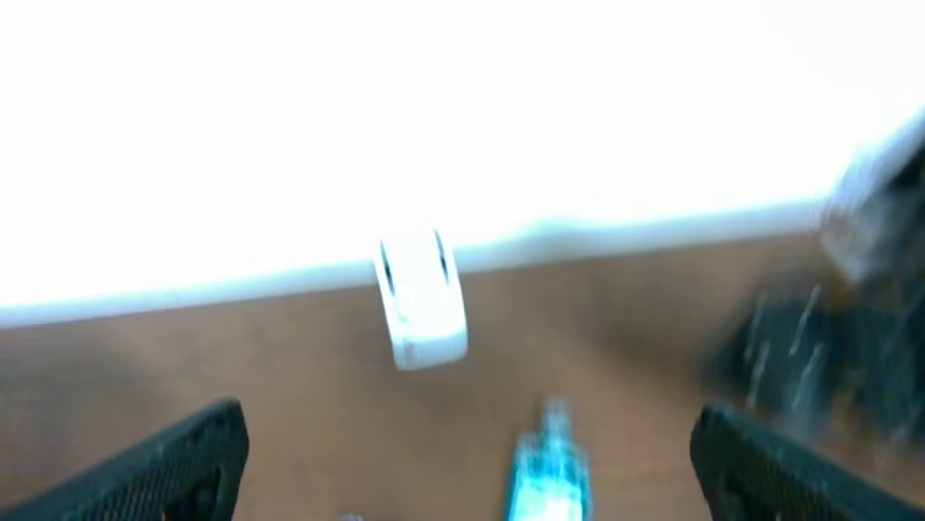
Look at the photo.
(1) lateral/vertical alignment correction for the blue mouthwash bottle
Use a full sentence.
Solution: Aligning the claw with the blue mouthwash bottle in the tool frame takes 84 millimeters to the right and 314 millimeters down.
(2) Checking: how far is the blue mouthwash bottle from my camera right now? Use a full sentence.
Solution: The estimated depth of the blue mouthwash bottle from the camera is 454 millimeters.
